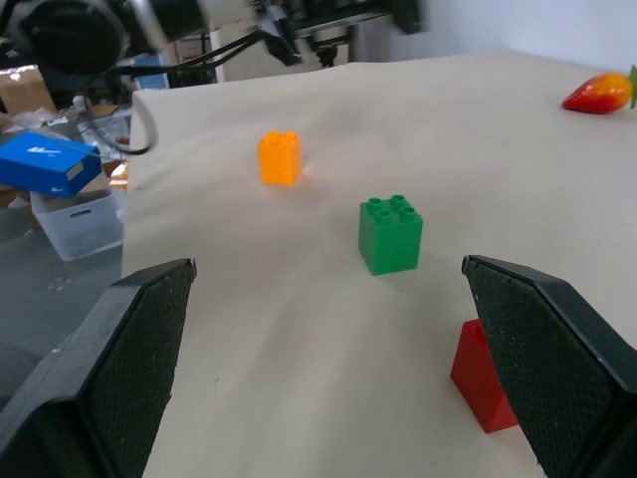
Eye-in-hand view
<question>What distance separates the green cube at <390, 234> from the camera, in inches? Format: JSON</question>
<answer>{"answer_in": 9.6}</answer>
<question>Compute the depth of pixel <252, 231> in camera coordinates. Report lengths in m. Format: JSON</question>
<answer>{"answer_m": 0.308}</answer>
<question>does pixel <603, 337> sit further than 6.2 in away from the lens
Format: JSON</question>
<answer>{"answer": false}</answer>
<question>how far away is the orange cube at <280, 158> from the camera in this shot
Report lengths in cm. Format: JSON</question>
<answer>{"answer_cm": 35.6}</answer>
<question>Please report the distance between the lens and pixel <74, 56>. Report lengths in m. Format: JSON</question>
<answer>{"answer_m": 0.275}</answer>
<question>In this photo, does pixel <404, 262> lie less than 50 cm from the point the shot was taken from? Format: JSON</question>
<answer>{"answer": true}</answer>
